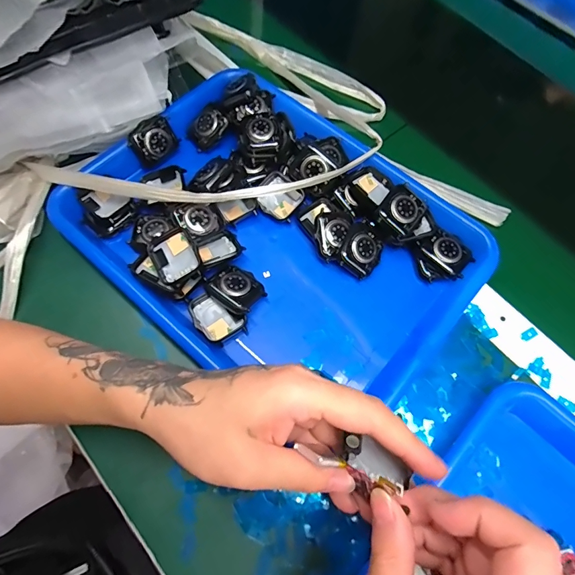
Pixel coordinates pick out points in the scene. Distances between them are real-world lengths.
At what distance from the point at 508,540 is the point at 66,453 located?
81.2 cm

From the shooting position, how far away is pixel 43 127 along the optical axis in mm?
313

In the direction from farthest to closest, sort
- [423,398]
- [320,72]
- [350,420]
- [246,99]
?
[320,72]
[246,99]
[423,398]
[350,420]

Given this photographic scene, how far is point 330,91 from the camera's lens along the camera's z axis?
437 mm

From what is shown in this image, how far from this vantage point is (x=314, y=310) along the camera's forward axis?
328mm

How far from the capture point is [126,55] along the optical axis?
0.313 metres

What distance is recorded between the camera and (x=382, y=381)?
0.305 metres

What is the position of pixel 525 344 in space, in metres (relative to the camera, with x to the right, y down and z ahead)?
(0.205, 0.049, 0.327)

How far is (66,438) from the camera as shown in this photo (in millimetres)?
733

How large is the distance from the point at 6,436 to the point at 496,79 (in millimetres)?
1502

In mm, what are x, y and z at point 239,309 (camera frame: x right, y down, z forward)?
(-39, 18, 309)

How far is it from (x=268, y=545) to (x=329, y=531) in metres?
0.043

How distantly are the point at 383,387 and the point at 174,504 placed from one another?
0.580ft

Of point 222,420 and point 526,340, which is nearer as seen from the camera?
point 222,420

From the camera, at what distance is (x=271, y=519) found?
0.269 m

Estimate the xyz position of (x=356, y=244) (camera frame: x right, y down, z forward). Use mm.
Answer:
(59, -37, 328)

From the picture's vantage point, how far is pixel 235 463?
7.34 inches

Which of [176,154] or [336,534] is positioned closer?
[336,534]

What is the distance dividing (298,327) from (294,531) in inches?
5.81

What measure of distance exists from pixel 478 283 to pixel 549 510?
174 millimetres

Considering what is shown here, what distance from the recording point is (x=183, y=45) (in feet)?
1.119

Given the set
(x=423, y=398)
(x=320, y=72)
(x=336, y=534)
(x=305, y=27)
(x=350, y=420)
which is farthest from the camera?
(x=305, y=27)

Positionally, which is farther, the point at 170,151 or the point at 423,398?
the point at 170,151
